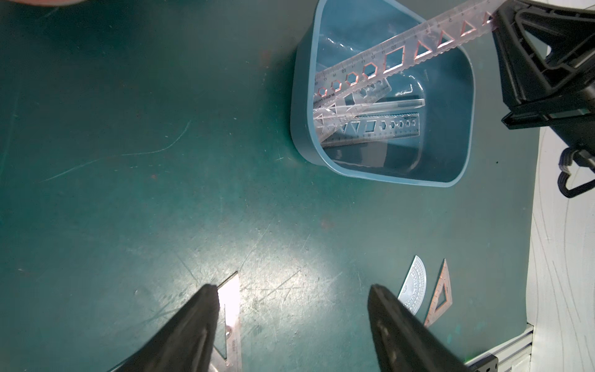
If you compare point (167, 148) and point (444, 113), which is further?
point (444, 113)

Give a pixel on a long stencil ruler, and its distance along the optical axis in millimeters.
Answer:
(412, 48), 187 millimeters

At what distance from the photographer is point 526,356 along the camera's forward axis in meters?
0.540

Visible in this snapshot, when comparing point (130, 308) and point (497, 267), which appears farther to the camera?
point (497, 267)

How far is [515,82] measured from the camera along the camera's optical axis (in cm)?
16.5

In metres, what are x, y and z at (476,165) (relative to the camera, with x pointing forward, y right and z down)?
(0.398, 0.347, -0.029)

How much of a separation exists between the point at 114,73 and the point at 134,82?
0.54 inches

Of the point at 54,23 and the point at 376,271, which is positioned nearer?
the point at 54,23

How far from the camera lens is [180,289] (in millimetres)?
193

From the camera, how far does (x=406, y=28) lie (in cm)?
22.8

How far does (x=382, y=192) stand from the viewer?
297 millimetres

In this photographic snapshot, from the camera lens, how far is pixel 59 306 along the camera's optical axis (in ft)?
0.520

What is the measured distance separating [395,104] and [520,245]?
51.3 cm

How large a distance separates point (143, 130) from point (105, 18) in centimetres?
8.3

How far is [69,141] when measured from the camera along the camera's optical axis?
157 millimetres

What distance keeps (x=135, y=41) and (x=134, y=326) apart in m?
0.225

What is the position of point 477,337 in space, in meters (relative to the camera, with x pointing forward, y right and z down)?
(0.429, 0.376, 0.303)

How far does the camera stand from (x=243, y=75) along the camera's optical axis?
208 mm
